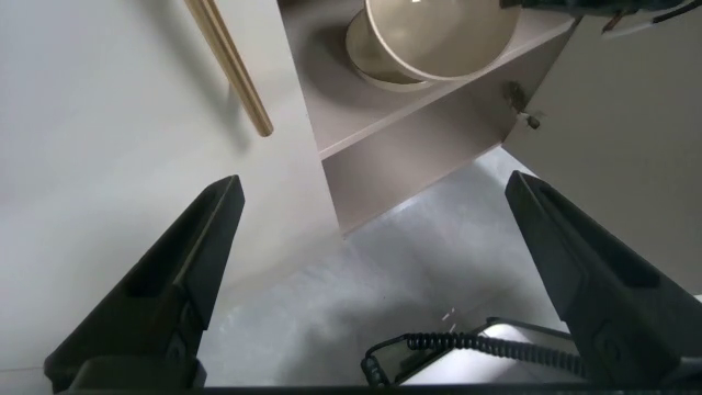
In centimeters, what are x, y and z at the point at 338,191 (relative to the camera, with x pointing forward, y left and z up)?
(68.0, 2.4, 1.5)

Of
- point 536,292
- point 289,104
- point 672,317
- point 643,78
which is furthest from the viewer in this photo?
point 536,292

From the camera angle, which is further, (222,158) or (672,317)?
(222,158)

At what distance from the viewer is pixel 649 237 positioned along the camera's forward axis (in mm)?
546

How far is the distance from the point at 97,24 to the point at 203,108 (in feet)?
0.258

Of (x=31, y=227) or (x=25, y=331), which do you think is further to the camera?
(x=25, y=331)

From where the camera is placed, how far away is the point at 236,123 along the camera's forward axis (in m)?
0.264

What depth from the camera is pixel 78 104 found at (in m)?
0.186

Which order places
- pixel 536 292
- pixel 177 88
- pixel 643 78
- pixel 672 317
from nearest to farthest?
pixel 672 317
pixel 177 88
pixel 643 78
pixel 536 292

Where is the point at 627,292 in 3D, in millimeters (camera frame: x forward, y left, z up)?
(73, -57, -19)

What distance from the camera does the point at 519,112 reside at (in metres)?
0.610

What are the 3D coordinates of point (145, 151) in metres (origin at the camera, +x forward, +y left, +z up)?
(0.238, 0.138, 0.032)

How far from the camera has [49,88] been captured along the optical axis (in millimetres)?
172

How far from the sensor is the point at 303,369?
2.344ft

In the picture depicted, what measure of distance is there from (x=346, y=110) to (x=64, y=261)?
1.004ft

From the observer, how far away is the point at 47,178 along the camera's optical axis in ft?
0.702

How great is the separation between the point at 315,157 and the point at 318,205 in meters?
0.122

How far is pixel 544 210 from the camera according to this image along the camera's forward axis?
10.1 centimetres

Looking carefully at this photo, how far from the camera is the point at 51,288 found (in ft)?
1.010

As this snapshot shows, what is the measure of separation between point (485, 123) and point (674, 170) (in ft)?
1.066

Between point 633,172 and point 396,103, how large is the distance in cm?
36.0

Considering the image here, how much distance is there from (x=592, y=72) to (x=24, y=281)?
2.123 feet

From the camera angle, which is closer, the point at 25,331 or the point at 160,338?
the point at 160,338
